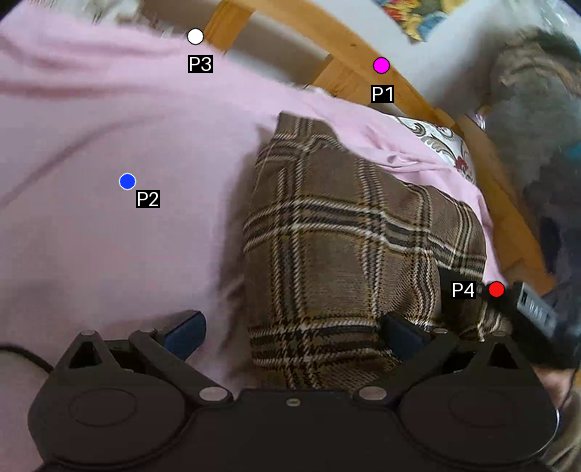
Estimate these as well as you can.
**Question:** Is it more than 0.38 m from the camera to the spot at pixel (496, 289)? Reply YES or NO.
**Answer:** NO.

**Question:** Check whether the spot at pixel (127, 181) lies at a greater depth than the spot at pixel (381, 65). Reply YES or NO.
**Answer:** NO.

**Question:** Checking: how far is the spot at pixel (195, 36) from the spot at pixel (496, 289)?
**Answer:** About 0.425 m.

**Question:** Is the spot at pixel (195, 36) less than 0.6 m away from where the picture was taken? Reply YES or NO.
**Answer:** YES.

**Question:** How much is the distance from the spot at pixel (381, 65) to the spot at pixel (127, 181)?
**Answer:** My estimate is 0.435 m.

